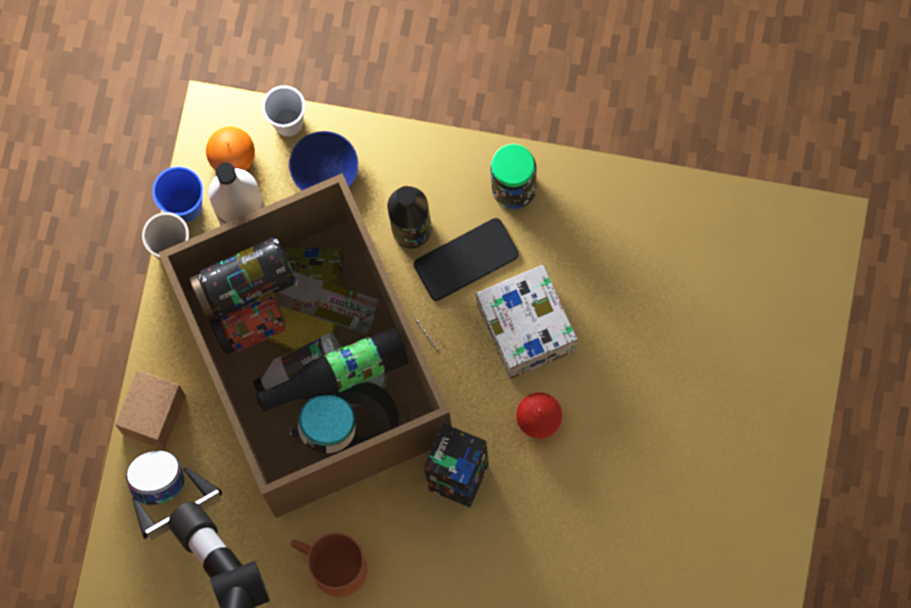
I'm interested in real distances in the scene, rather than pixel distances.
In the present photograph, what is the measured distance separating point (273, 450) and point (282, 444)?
1.7 cm

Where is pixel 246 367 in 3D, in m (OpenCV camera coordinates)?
(-0.326, 0.098, 4.310)

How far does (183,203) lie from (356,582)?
2.221 ft

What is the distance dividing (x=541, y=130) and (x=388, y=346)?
1005mm

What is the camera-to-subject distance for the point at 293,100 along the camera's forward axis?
4.366 m

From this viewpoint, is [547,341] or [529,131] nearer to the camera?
[547,341]

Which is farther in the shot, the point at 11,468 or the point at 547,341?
the point at 11,468

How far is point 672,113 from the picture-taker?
5058mm

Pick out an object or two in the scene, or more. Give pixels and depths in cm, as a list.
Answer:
- cup (164,233): 432.8 cm
- phone (466,259): 433.5 cm

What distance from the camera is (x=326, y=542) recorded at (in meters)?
4.213

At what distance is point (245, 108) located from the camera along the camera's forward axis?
4.412 metres

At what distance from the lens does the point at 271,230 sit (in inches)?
166.77

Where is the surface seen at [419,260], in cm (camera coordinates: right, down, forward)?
(-5.6, -6.8, 433.7)

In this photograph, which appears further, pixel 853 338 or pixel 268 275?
pixel 853 338

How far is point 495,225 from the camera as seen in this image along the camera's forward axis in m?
4.346

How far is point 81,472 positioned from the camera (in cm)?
493.4

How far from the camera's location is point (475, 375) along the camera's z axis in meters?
4.300

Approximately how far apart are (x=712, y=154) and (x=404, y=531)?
114.5 cm
